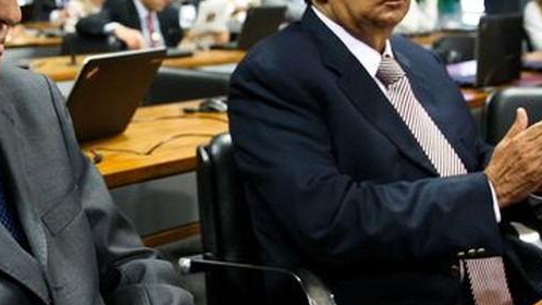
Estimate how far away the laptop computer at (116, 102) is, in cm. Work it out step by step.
Opposite edges: (130, 51), (83, 144)
Actual size: about 27.8 cm
Size in pixels = sqrt((130 - 83)^2 + (144 - 51)^2) = 104 px
Focal length: about 1000 px
Distance from the camera = focal length * actual size / size in pixels = 1000 * 27.8 / 104 = 267.3 cm
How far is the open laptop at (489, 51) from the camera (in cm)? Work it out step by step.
Opposite edges: (447, 66), (522, 66)
Actual size: about 29.5 cm
Size in pixels = 522 - 447 = 75 px
Distance from the camera = focal length * actual size / size in pixels = 1000 * 29.5 / 75 = 393.3 cm
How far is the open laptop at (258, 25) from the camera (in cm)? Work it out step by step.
Opposite edges: (236, 41), (285, 8)
Actual size: about 31.8 cm
Size in pixels = sqrt((285 - 236)^2 + (41 - 8)^2) = 59 px
Distance from the camera = focal length * actual size / size in pixels = 1000 * 31.8 / 59 = 539.0 cm
